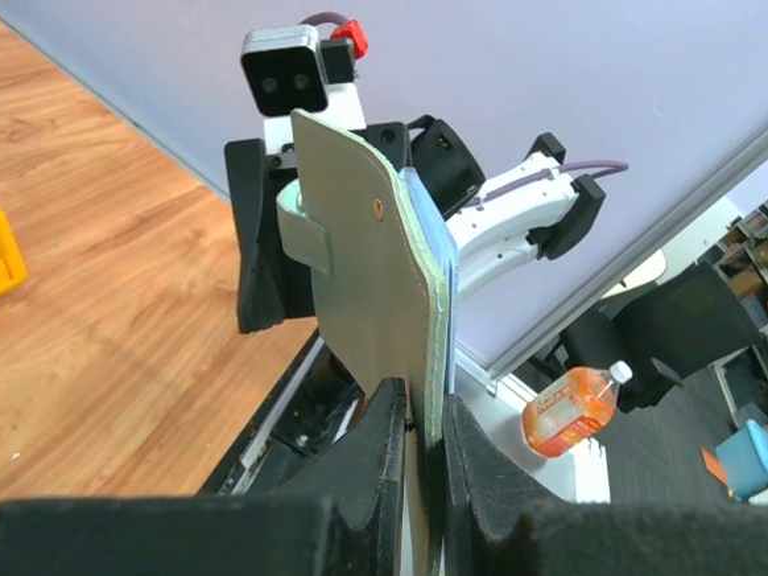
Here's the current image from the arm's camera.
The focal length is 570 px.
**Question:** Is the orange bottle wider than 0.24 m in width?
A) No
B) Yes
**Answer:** A

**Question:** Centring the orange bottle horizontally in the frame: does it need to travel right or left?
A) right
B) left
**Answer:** B

